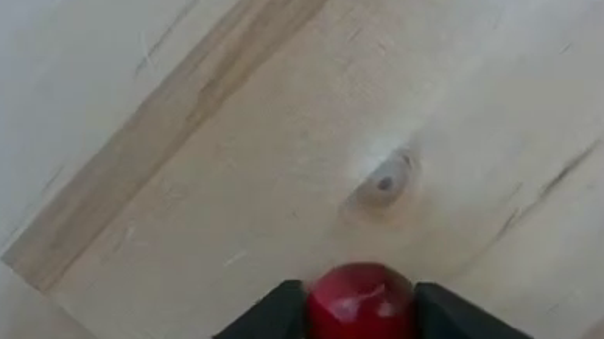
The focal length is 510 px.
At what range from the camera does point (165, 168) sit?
114mm

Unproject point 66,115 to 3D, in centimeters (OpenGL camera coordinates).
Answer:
(-5.1, 1.1, -11.2)

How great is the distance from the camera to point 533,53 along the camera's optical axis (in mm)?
121

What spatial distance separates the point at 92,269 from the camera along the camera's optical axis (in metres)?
0.114

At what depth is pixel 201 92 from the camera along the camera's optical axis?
0.114 metres

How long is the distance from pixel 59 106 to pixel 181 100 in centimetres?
2.6

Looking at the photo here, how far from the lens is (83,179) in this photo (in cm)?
11.3

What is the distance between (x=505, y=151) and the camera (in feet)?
0.400

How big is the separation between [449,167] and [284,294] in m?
0.053

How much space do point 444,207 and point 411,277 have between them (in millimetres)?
19

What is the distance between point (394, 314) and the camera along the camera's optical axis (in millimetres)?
100

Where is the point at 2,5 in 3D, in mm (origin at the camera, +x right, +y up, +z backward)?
(-63, 34, -109)

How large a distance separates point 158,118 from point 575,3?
0.101m

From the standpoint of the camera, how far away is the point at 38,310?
0.371 ft

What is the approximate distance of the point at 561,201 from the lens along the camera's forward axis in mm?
124

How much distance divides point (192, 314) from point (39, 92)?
59 millimetres

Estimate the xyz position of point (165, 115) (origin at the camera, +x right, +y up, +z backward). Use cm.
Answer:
(-3.0, 1.2, -11.4)

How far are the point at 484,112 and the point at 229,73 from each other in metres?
0.061
